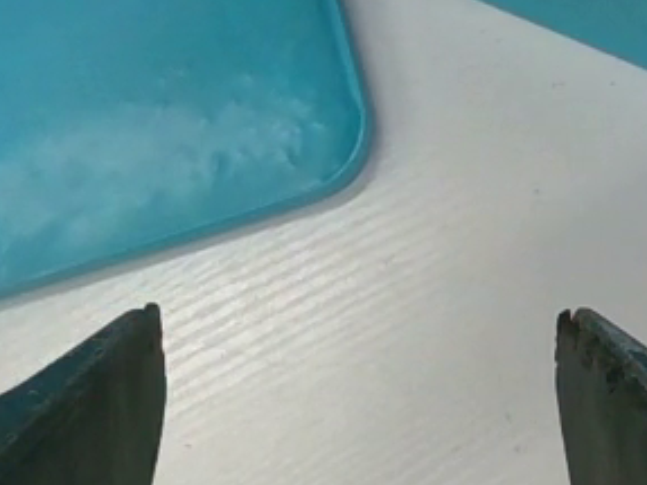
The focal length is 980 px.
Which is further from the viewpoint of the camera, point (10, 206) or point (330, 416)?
point (10, 206)

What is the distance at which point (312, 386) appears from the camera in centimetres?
29.1

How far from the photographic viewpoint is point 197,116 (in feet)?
1.051

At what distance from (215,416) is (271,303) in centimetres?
3.8

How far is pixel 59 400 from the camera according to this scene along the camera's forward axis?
0.105 metres

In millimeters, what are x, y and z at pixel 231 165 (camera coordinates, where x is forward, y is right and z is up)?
(313, -29, 25)

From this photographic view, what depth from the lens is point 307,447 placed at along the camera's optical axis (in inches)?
11.29

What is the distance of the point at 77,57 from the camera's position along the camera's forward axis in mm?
336

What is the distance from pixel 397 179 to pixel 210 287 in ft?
0.220

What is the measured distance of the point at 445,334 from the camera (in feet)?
0.940

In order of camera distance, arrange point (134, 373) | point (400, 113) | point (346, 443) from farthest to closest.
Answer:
point (400, 113)
point (346, 443)
point (134, 373)

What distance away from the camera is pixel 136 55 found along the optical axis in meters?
0.331

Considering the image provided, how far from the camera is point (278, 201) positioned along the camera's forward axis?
30.2 cm

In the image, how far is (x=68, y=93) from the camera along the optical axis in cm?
33.3

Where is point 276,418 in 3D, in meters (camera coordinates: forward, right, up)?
(0.291, -0.014, -0.052)

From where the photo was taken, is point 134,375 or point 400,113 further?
point 400,113

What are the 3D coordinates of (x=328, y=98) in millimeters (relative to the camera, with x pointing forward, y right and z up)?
(312, 2, 46)

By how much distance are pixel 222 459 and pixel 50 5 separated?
0.169m

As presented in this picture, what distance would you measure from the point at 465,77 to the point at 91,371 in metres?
0.214

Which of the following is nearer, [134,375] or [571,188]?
[134,375]

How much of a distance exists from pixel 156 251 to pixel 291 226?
4.4 centimetres

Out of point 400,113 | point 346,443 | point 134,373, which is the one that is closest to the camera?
point 134,373

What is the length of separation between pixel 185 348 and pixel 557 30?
0.498 ft
